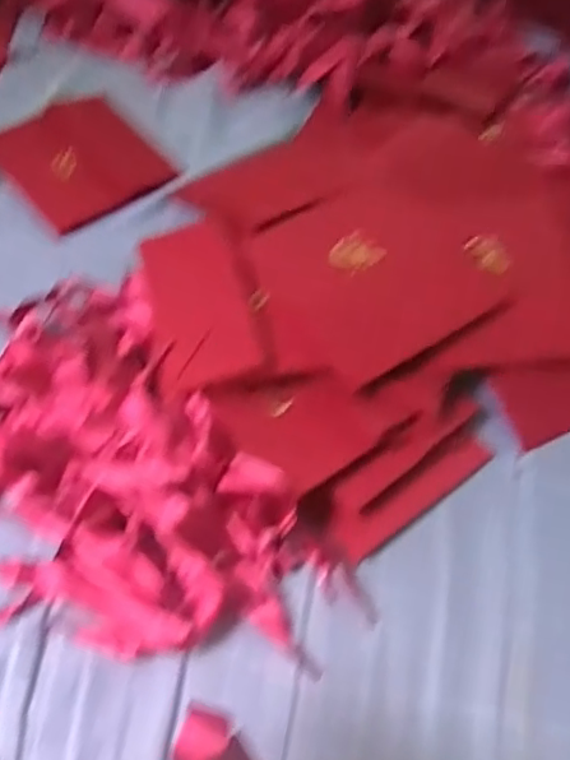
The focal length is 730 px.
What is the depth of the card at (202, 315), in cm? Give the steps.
Edges: (182, 226), (221, 384)
Physical size ≈ 11.4 cm
Size in the image = √((221 − 182)² + (384 − 226)²) = 163 px
Depth = focal length × physical size / size in the image = 730 × 11.4 / 163 = 51.1 cm
